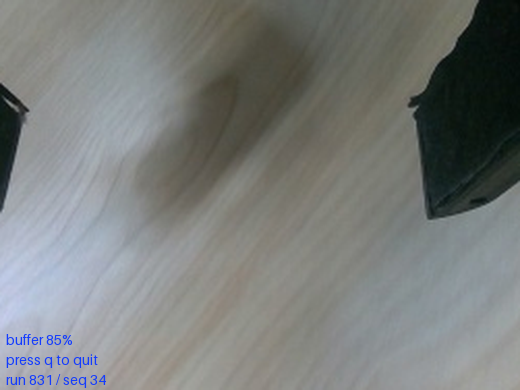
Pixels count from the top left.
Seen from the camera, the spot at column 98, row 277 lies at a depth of 0.142m.
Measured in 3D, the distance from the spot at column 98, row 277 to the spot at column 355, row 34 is 0.114m.
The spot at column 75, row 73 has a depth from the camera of 0.148m.
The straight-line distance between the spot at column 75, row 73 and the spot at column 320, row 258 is 0.099m.
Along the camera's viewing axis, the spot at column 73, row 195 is 0.144m out.
